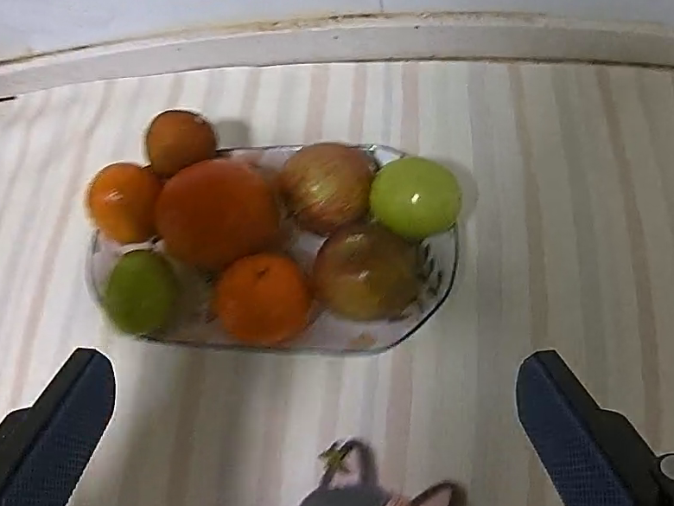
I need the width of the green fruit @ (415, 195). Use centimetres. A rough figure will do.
6cm.
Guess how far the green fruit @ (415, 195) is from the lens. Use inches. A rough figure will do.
13in.
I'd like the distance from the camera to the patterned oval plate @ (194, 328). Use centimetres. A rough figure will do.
36cm.
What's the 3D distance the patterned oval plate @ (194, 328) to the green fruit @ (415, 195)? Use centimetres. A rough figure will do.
18cm.
